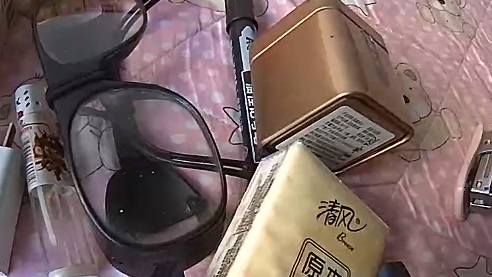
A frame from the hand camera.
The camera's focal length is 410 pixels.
the gold tin near [321, 73] span across = 5.7 cm
the black marker distance to camera = 18.9 cm
the gold tin near [321, 73] camera range = 13.4 cm
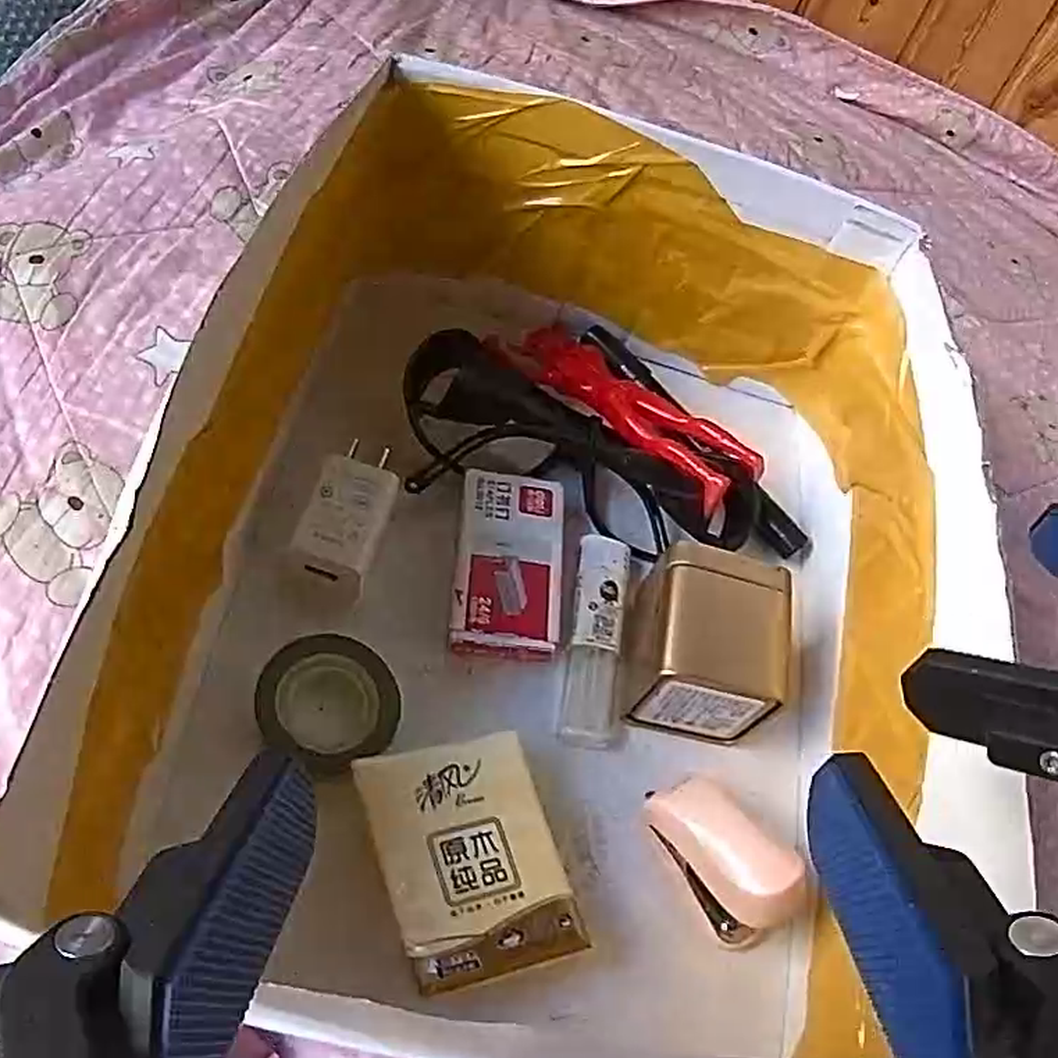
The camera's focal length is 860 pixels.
the box near [509, 516] span across = 3.8 cm
the box near [509, 516] distance to camera = 31.6 cm
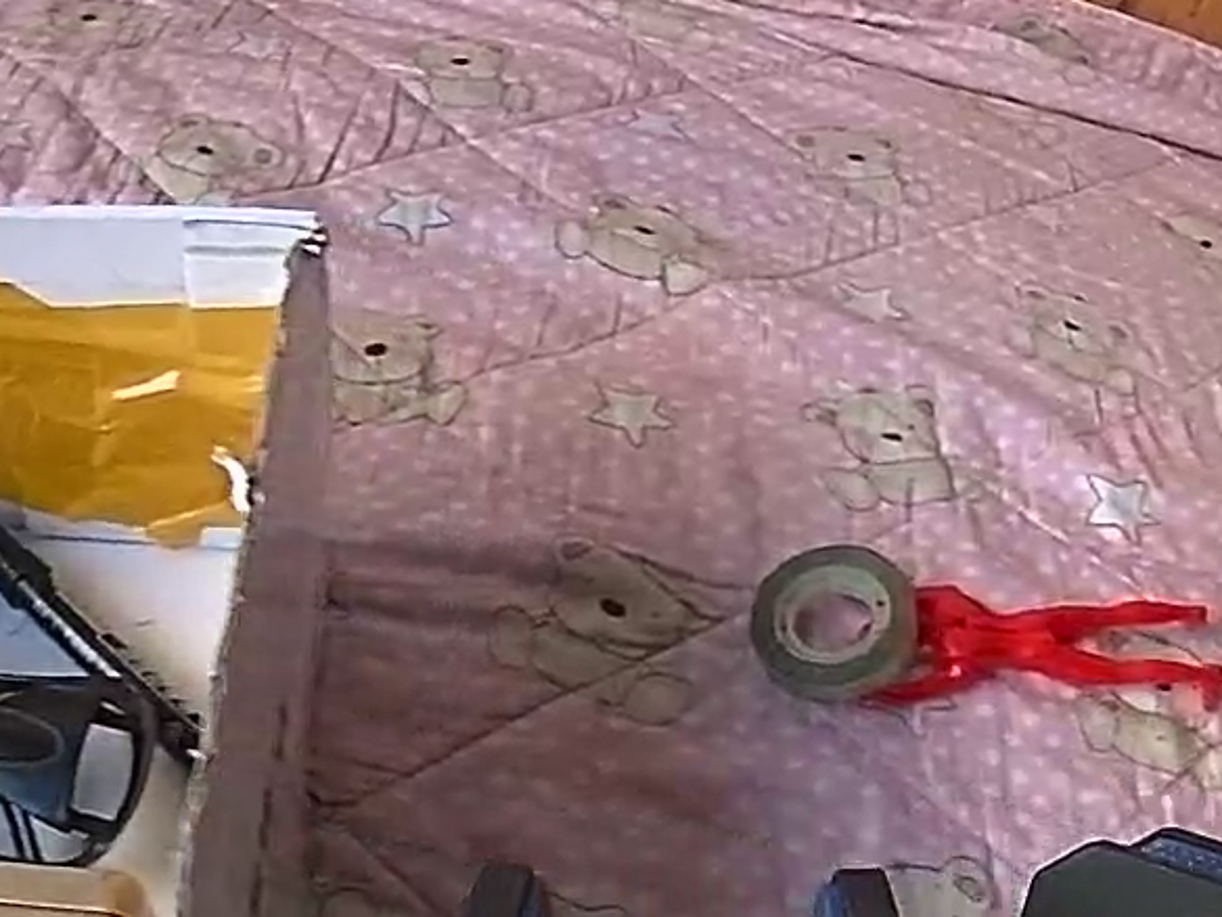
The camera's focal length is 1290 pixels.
the tape roll span across = 4.8 cm
the tape roll distance to camera = 38.9 cm
